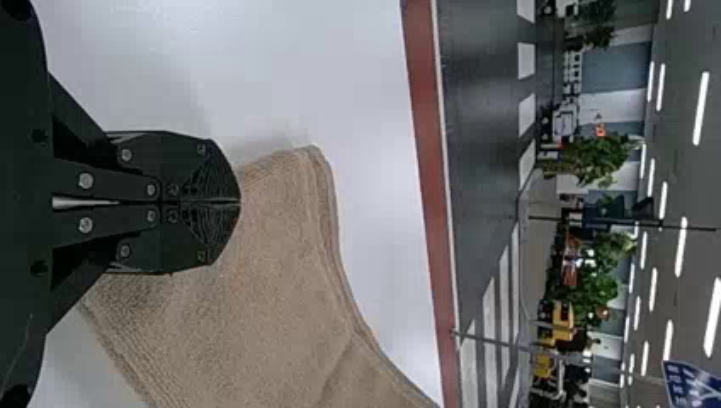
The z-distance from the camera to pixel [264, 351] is 0.9 feet.
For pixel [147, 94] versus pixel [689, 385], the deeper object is pixel [689, 385].
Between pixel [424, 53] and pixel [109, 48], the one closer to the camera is pixel [109, 48].
